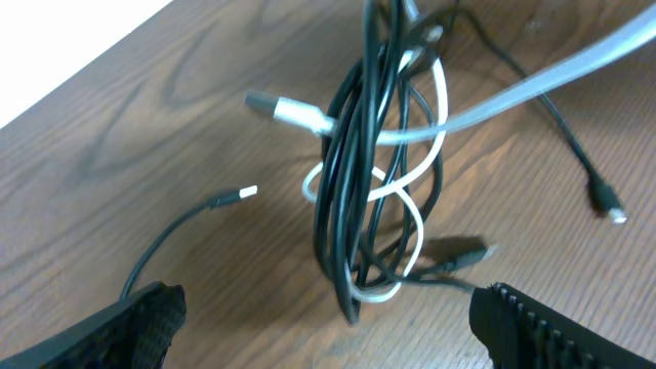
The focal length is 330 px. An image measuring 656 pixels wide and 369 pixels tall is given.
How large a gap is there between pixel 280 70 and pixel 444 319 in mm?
236

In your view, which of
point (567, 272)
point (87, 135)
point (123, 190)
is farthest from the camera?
point (87, 135)

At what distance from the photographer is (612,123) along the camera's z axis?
0.25 meters

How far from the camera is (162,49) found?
0.32 metres

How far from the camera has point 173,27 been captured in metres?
0.33

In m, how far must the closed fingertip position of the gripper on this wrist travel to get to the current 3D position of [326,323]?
0.13

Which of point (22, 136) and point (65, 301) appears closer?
point (65, 301)

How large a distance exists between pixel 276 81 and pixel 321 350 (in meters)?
0.21

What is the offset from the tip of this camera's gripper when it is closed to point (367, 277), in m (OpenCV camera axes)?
(0.025, 0.027, 0.126)

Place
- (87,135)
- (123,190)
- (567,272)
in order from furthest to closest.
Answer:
(87,135) > (123,190) > (567,272)

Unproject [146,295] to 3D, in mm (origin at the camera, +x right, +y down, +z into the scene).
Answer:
(-48, 29, 86)

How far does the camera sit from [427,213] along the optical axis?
235 millimetres

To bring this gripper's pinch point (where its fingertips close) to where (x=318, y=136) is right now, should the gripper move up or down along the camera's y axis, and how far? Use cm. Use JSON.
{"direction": "up", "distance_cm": 7.2}

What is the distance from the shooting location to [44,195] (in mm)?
265

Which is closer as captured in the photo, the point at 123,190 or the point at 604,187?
the point at 604,187

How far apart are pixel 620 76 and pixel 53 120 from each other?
483 millimetres

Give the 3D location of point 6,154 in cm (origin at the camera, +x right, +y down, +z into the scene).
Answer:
(-27.8, -2.6, 28.3)

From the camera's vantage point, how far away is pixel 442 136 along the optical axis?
254mm

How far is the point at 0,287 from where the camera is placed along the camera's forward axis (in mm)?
238

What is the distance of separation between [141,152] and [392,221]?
21.0 cm

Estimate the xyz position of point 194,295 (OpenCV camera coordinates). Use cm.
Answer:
(-9.3, 7.5, 22.5)

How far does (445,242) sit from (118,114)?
0.29 meters

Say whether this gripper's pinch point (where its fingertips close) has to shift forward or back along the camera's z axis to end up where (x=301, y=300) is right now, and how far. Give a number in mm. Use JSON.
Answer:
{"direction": "forward", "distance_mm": 124}

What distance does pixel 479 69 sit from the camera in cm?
28.0

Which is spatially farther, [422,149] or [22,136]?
[22,136]

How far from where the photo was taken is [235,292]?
225mm

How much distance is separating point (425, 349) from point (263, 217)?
13.8 cm
